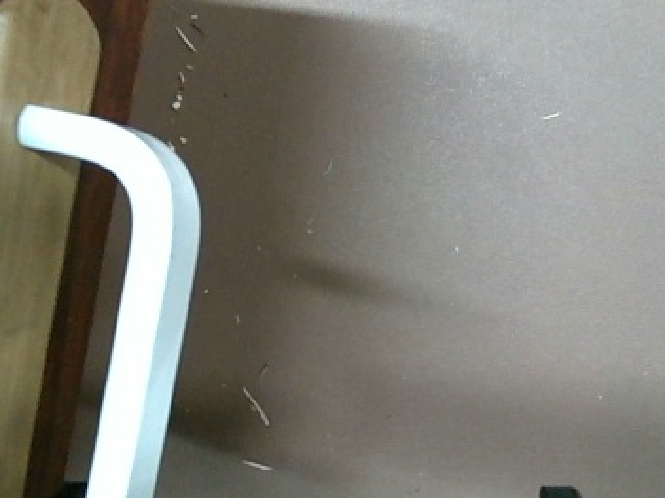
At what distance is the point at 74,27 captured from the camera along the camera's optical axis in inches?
5.81

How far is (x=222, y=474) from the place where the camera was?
28.4 cm

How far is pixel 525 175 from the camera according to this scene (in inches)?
9.84

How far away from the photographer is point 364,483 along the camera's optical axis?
269mm

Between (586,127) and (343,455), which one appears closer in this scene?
(586,127)

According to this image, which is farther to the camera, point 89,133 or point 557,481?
point 557,481

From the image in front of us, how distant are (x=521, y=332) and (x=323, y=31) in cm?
13.0

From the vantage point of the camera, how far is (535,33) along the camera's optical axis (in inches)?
9.74

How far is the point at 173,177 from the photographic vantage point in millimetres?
125

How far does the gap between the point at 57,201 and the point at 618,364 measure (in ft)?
0.605

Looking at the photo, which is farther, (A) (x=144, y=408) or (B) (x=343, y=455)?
(B) (x=343, y=455)

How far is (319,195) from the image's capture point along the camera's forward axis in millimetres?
270

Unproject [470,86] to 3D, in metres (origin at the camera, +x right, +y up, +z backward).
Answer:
(0.049, 0.057, -0.254)

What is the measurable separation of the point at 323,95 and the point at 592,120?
0.096 meters

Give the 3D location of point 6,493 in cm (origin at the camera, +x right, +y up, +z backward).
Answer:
(-6.8, -5.1, -15.8)

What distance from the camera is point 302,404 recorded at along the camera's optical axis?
27.5cm

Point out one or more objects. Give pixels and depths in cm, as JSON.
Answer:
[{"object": "handle", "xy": [139, 339], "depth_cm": 12.5}]
